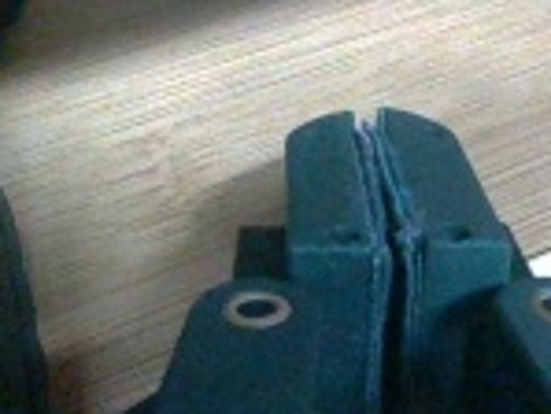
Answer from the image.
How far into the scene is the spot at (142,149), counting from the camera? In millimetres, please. 123 mm
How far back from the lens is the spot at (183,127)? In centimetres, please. 12.5 cm
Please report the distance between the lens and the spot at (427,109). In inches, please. 4.9 in
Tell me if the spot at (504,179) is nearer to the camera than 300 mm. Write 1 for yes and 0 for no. 1
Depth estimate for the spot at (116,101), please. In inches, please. 5.0 in
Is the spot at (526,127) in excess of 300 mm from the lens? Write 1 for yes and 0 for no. 0
